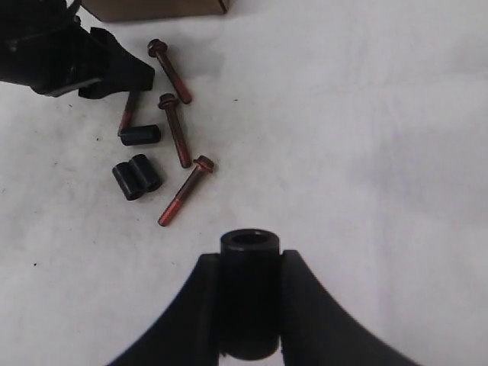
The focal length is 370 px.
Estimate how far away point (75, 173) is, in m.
0.384
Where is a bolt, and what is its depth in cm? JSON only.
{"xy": [206, 165], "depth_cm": 33.5}
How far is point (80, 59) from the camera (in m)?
0.270
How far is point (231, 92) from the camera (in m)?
0.358
